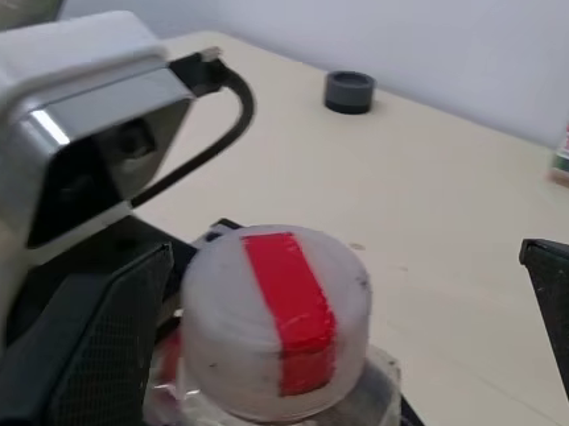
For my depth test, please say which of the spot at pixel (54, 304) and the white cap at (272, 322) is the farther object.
The white cap at (272, 322)
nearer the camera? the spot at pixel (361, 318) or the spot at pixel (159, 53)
The spot at pixel (361, 318)
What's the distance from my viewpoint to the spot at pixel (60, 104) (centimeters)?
10.6 centimeters
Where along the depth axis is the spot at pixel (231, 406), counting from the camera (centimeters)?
10.3 centimeters
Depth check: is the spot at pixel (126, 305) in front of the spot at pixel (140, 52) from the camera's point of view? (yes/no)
Yes
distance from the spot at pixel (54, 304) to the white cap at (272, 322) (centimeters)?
3.7 centimeters
